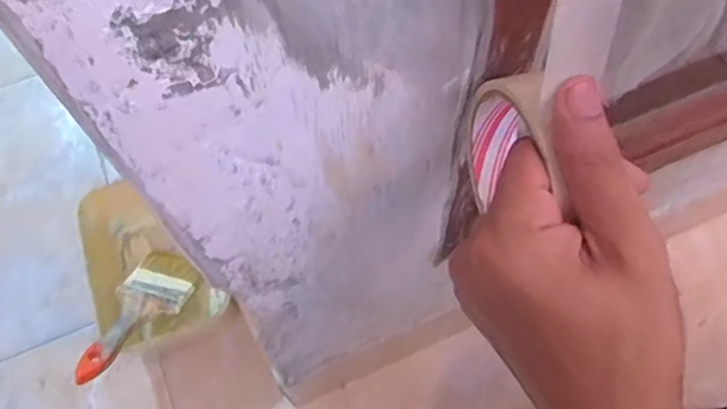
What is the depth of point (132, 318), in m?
0.632
